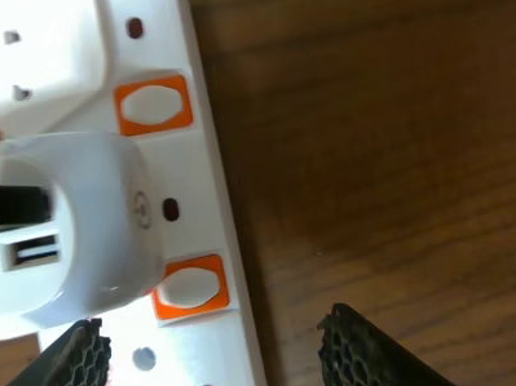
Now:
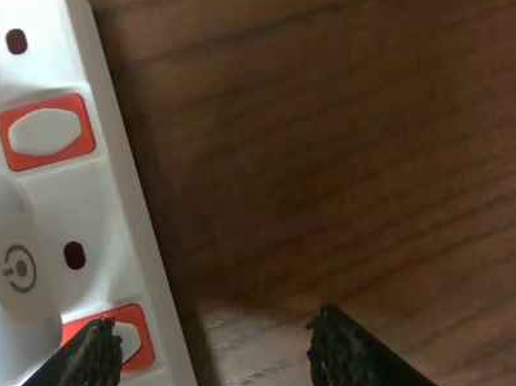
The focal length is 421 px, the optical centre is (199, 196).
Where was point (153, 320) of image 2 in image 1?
[230, 270]
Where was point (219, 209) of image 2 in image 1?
[287, 184]
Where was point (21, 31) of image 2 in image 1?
[138, 20]
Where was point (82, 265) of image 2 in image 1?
[176, 218]
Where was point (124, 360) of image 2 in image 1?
[206, 300]
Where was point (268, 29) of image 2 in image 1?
[344, 32]
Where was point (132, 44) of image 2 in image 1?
[222, 37]
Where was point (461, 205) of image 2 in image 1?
[502, 195]
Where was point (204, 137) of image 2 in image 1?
[280, 121]
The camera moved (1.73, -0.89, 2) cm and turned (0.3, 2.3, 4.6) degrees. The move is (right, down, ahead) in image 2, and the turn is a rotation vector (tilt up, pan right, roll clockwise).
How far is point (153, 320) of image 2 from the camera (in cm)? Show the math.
Match in image 1: (230, 270)
Lens distortion: small
With the camera's turn undone = (230, 270) rotated by (-0.3, -2.3, -4.6) degrees = (219, 270)
Disparity in x = 219 − 153 = 66 px
Pixels from centre = 219 − 199 = 20 px
Depth = (focal length × move right − pixels from centre × move ahead) ÷ disparity = (421 × 1.73 − 20 × 2) ÷ 66 = (728.33 − 40) ÷ 66 = 688.33 ÷ 66 = 10.4 cm
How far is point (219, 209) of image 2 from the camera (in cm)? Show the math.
Match in image 1: (287, 184)
Lens distortion: small
With the camera's turn undone = (287, 184) rotated by (-0.3, -2.3, -4.6) degrees = (268, 180)
Disparity in x = 268 − 219 = 49 px
Pixels from centre = 268 − 199 = 69 px
Depth = (focal length × move right − pixels from centre × move ahead) ÷ disparity = (421 × 1.73 − 69 × 2) ÷ 49 = (728.33 − 138) ÷ 49 = 590.33 ÷ 49 = 12.0 cm
